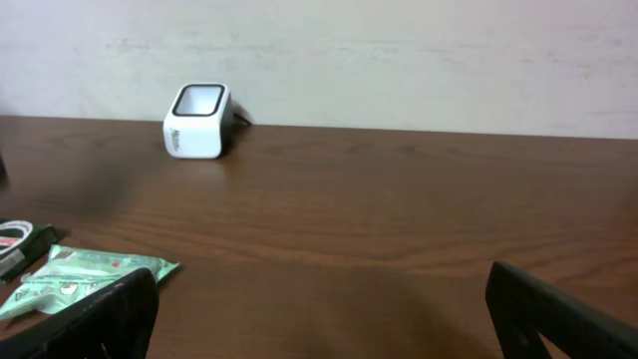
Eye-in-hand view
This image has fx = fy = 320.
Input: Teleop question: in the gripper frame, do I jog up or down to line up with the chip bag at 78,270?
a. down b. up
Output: a.
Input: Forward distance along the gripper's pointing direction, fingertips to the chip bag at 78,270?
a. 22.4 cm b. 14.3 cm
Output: b.
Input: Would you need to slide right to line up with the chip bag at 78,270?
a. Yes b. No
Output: b.
